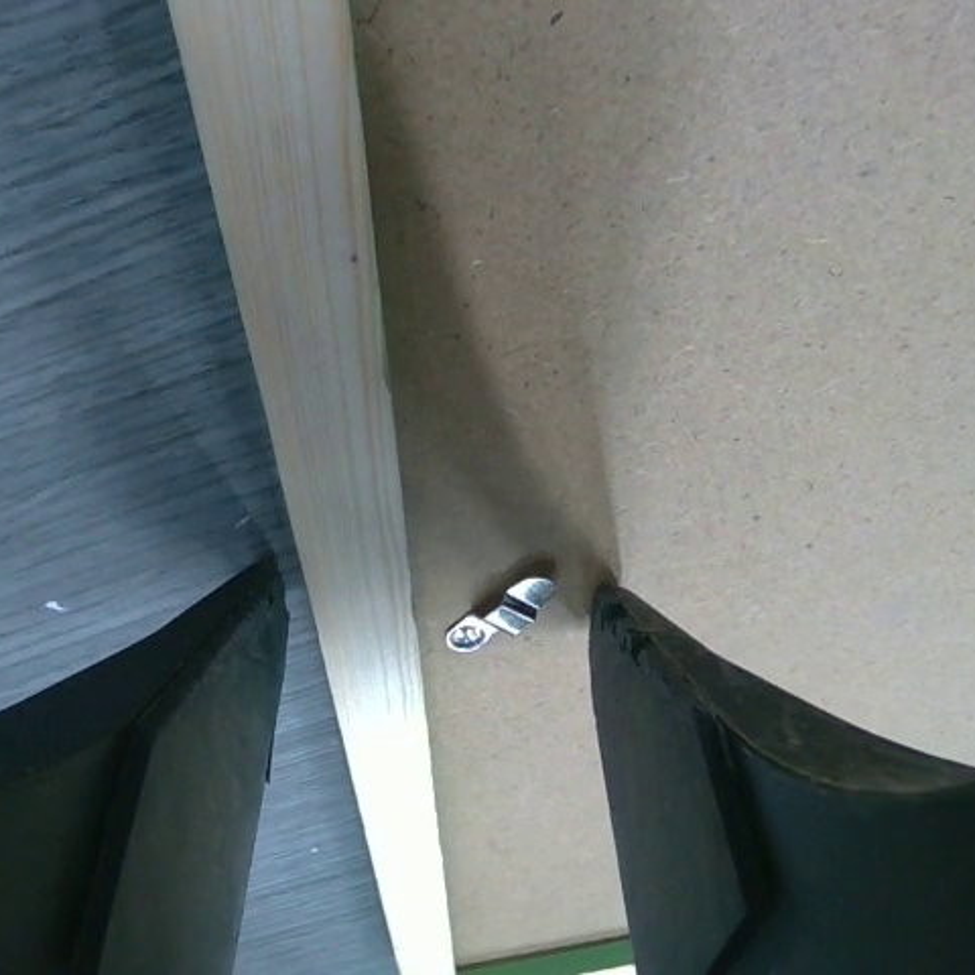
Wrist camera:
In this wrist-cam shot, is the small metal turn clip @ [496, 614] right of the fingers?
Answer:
Yes.
